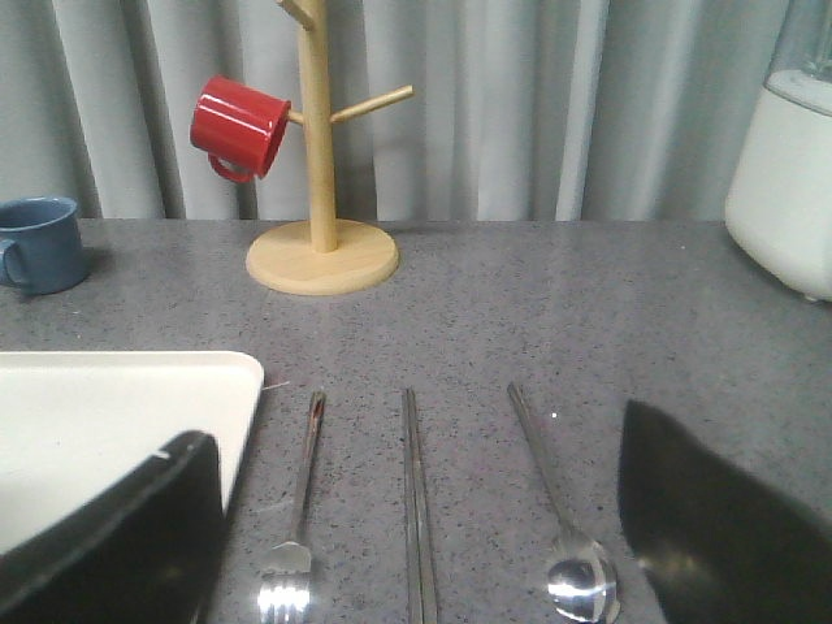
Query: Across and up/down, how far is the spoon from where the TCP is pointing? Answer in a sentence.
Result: Aiming the tool tip at the spoon without moving forward requires 83 mm to the right and 183 mm down.
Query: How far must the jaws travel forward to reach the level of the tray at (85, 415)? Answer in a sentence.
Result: Looking down the gripper's axis, the fingertips are behind the tray by 277 mm.
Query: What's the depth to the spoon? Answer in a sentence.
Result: Along the camera's viewing axis, the spoon is 333 mm out.
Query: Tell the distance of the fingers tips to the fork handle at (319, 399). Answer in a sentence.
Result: The distance separating the fork handle at (319, 399) from the fingertips is 342 mm.
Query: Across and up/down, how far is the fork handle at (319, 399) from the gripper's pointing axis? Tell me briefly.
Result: It's 71 mm to the left and 154 mm down.
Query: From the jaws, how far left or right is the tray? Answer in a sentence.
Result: Centering the tool tip on the tray calls for a sideways translation of 224 mm to the left.
